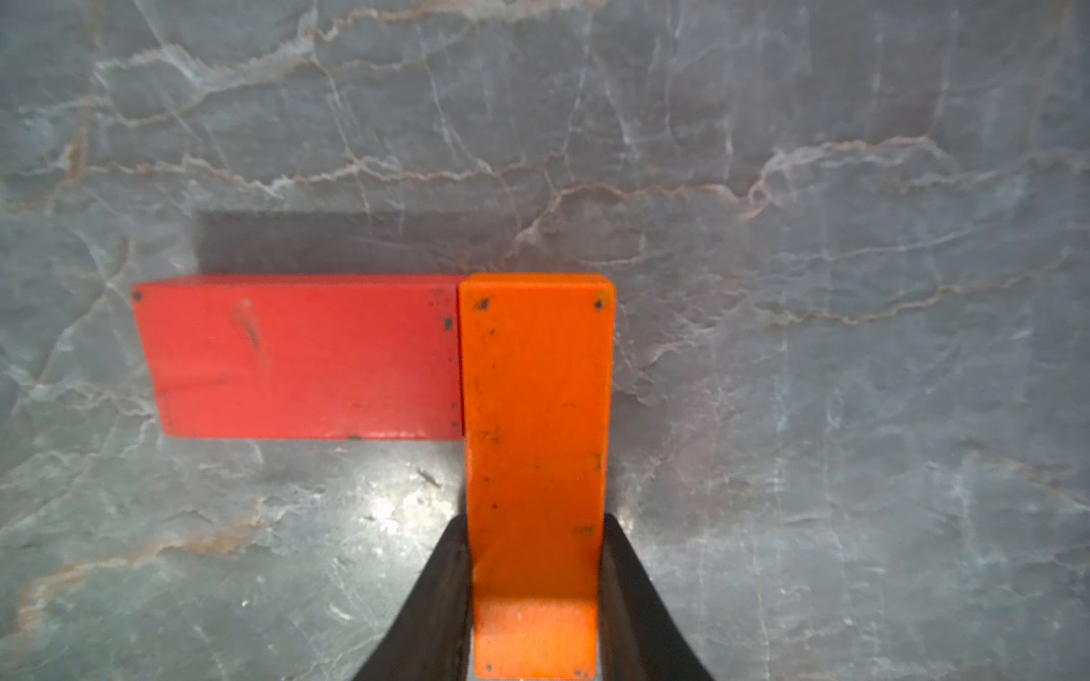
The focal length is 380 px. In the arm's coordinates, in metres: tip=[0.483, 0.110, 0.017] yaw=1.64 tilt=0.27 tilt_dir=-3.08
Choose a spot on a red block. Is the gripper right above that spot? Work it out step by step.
Red block: at (295, 359)
Going straight down, the gripper lands at: (538, 547)
Offset right in the picture ≈ -0.048 m
Offset up in the picture ≈ 0.048 m
Picture right, in the arm's axes = (cos(yaw), sin(yaw)) = (cos(1.64), sin(1.64)) = (-0.069, 0.998)
Picture up, in the arm's axes = (-sin(yaw), cos(yaw)) = (-0.998, -0.069)
Move = offset right × picture right + offset up × picture up = -0.048 × (-0.069, 0.998) + 0.048 × (-0.998, -0.069) = (-0.045, -0.051) m
Target = tip + move = (0.483, 0.110) + (-0.045, -0.051) = (0.438, 0.059) m
Length of the move = √((-0.045)² + (-0.051)²) = 0.068 m
Lined up (within 0.02 m)? 0.068 ≥ 0.02, so no
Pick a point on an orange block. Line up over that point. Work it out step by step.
Orange block: at (533, 412)
Going straight down, the gripper lands at: (538, 547)
Offset right in the picture ≈ -0.002 m
Offset up in the picture ≈ 0.039 m
Picture right, in the arm's axes = (cos(yaw), sin(yaw)) = (cos(1.64), sin(1.64)) = (-0.069, 0.998)
Picture up, in the arm's axes = (-sin(yaw), cos(yaw)) = (-0.998, -0.069)
Move = offset right × picture right + offset up × picture up = -0.002 × (-0.069, 0.998) + 0.039 × (-0.998, -0.069) = (-0.039, -0.005) m
Target = tip + move = (0.483, 0.110) + (-0.039, -0.005) = (0.444, 0.105) m
Length of the move = √((-0.039)² + (-0.005)²) = 0.039 m
Lined up already (within 0.02 m)? 0.039 ≥ 0.02, so no
